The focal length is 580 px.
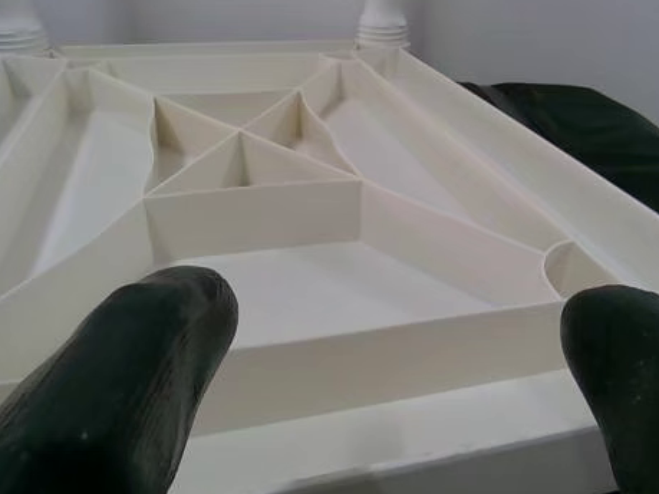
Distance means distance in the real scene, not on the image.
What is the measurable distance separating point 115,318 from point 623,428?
0.237ft

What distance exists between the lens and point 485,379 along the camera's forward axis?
0.18 m

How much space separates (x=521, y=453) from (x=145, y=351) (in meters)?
0.11

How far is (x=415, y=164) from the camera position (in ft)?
1.18

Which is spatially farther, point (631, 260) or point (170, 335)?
point (631, 260)

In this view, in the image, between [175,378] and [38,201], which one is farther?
[38,201]

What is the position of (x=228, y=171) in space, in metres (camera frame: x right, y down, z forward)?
(-0.049, -0.037, 0.293)

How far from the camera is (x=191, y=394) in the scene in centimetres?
8.5

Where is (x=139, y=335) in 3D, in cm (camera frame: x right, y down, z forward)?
(-2.2, 1.0, 7.0)

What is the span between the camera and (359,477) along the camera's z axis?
0.14m

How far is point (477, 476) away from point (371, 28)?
0.46 metres

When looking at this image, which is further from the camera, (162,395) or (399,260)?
(399,260)

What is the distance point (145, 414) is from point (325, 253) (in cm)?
19.7

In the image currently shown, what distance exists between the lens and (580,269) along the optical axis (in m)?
0.22

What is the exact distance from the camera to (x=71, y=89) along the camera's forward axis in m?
0.42

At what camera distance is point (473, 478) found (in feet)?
0.49

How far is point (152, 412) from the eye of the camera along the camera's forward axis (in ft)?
0.23

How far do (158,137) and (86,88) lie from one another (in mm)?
113

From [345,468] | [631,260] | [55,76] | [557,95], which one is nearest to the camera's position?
[345,468]

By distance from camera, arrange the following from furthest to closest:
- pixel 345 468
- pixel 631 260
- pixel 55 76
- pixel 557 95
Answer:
1. pixel 557 95
2. pixel 55 76
3. pixel 631 260
4. pixel 345 468

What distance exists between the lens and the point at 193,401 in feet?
0.28

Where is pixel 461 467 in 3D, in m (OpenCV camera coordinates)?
(0.034, 0.056, 0.146)

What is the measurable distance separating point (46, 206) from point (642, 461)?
11.07 inches
